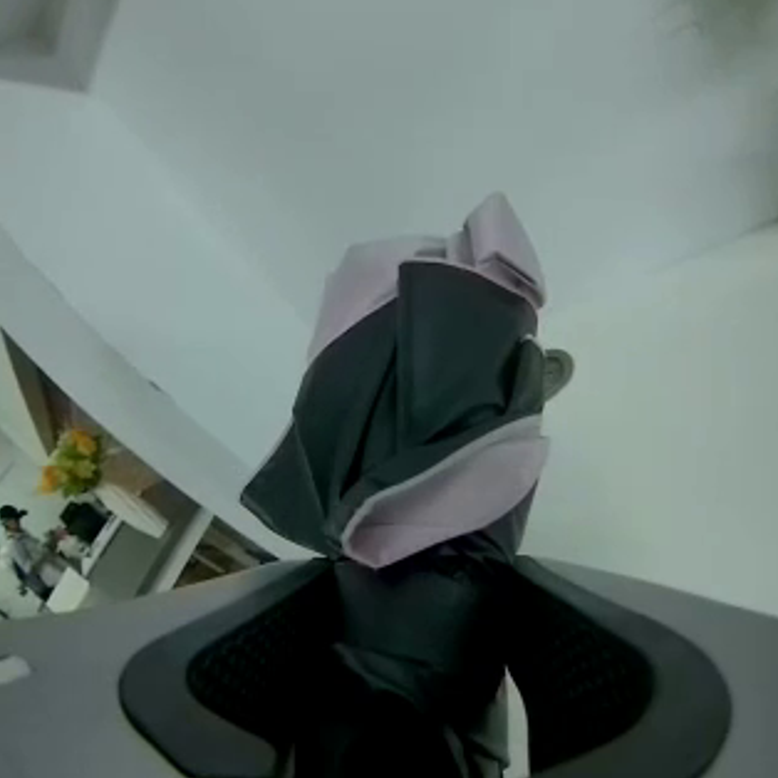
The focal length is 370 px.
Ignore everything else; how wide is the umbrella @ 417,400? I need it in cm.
Around 7.5 centimeters.
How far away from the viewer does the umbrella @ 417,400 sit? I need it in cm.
Around 9.9 centimeters.
